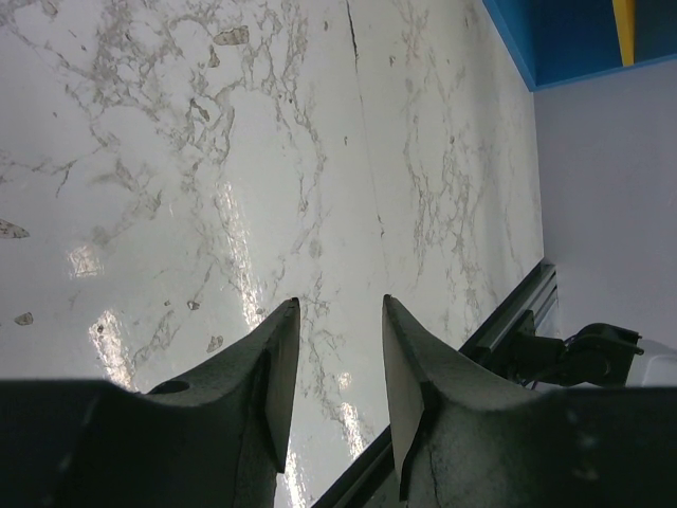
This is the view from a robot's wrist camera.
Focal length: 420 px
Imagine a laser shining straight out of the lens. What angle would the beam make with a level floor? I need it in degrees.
40
